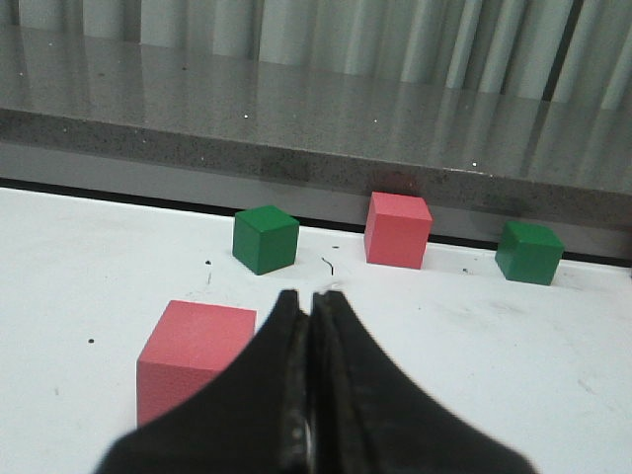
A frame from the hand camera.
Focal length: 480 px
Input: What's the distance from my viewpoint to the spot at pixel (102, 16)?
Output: Close to 109.5 centimeters.
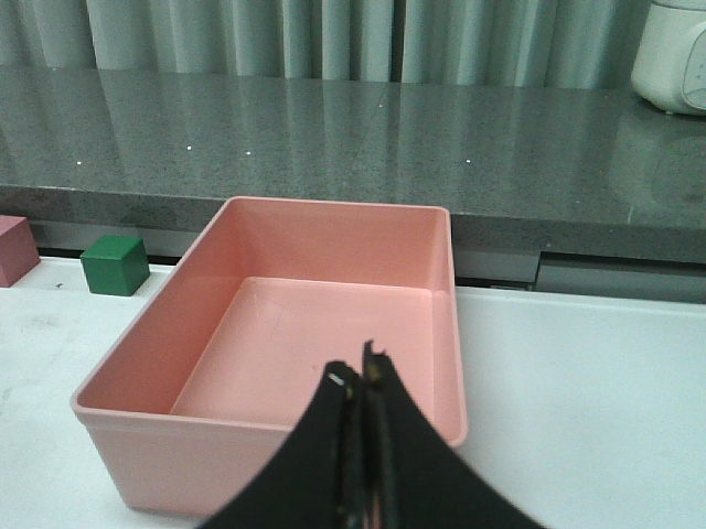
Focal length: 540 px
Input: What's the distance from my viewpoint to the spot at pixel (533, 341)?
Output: Close to 53.9 centimeters.
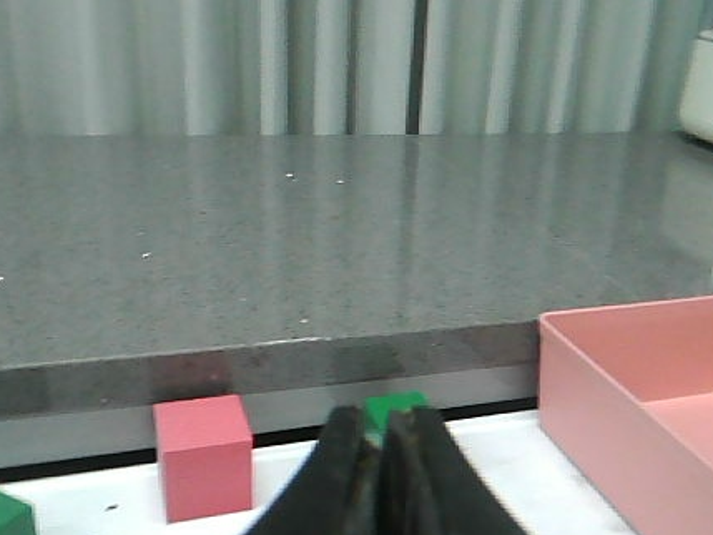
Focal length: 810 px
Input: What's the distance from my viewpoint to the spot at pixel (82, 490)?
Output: Close to 59.1 centimeters.
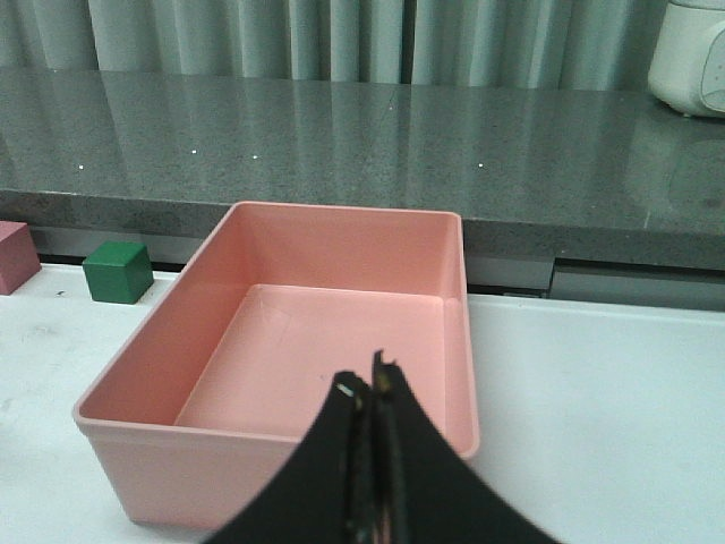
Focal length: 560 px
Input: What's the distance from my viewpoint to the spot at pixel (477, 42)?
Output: Close to 107.5 centimeters.
